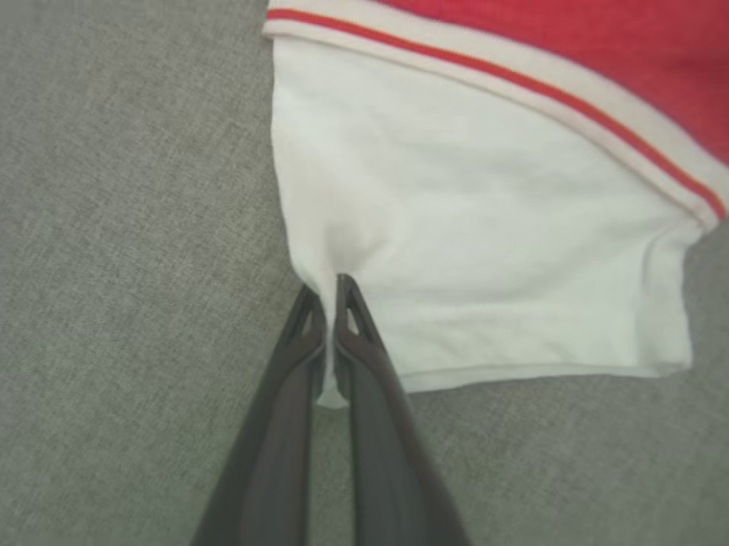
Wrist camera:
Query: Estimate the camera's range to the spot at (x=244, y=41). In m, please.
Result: Roughly 0.125 m
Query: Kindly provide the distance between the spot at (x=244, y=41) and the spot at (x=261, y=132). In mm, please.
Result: Roughly 35 mm
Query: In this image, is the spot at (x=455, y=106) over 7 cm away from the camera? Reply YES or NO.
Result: YES
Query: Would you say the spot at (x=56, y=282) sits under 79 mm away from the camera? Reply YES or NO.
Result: NO
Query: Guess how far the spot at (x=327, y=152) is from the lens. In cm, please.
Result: Roughly 12.2 cm
